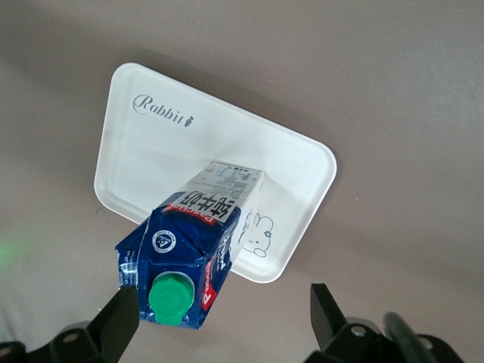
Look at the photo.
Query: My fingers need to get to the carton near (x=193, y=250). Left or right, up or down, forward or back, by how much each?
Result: left by 2.5 cm, then up by 0.5 cm, then forward by 4.9 cm
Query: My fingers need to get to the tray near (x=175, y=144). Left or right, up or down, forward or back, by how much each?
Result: left by 7.9 cm, then up by 8.3 cm, then forward by 23.9 cm
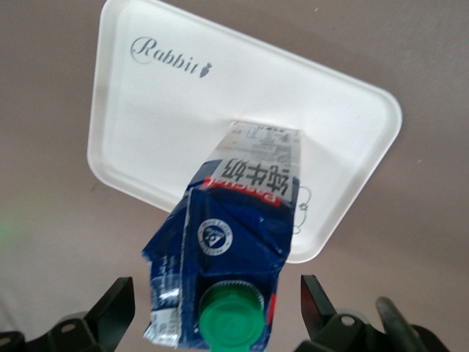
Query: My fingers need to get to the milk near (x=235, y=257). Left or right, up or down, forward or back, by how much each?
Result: right by 1.0 cm, then up by 2.6 cm, then back by 2.8 cm
